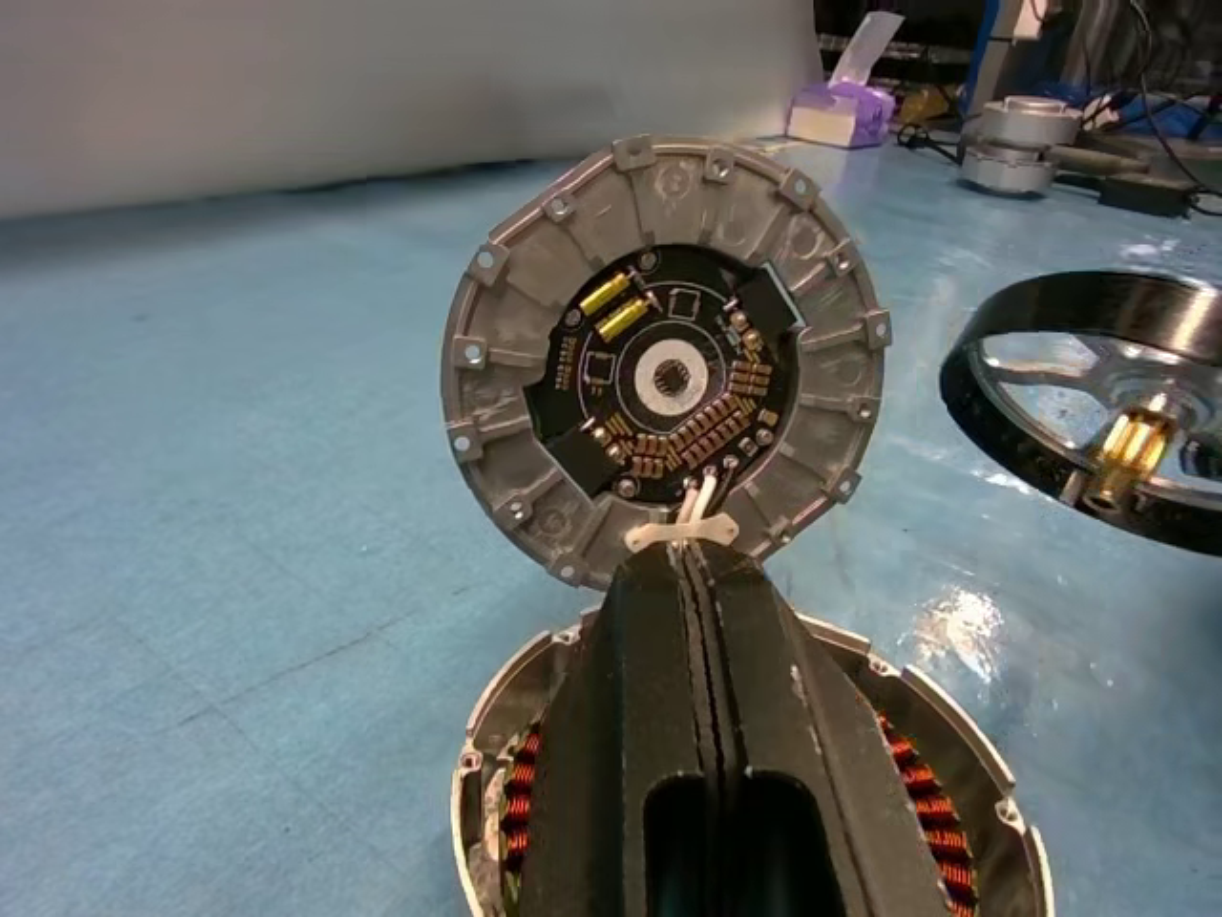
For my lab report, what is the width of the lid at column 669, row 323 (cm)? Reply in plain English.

Around 8.4 cm across.

